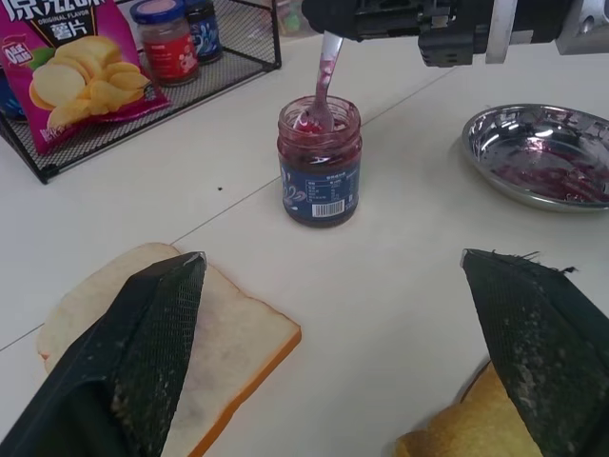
What is the Euclidean distance between the spot at pixel (422, 189) and the spot at pixel (141, 295) in millimetres? Roughly is fine.
roughly 273 millimeters
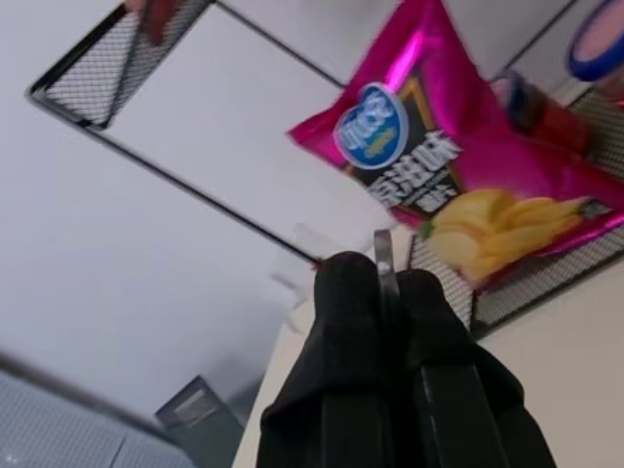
What is the Euclidean distance between the spot at pixel (543, 138) and the spot at pixel (507, 179) in millimetres? Roughly is fine.
roughly 81 millimeters
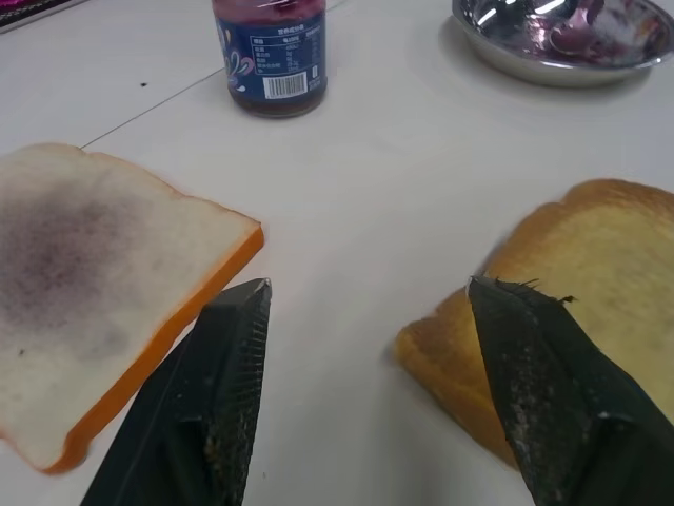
What is the Euclidean distance between the spot at pixel (316, 264) and the spot at pixel (159, 283) in millimetres? Roughly is fine.
roughly 62 millimeters
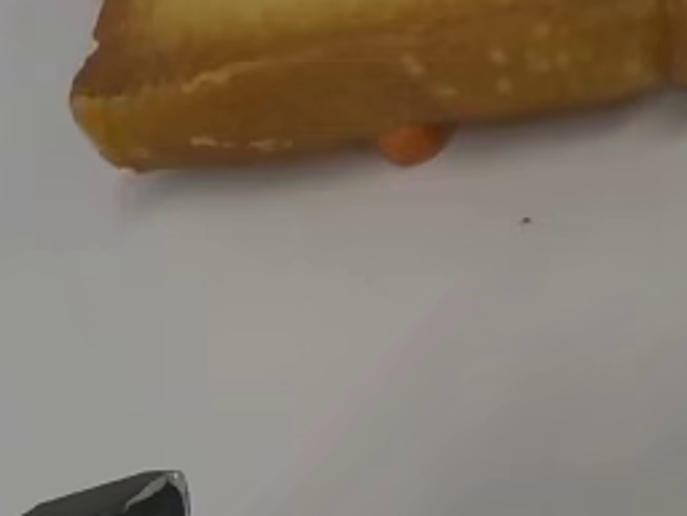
What is the Euclidean distance between the spot at pixel (444, 288) and the spot at pixel (301, 114) in millimetres? Roughly is fine.
roughly 38 millimeters
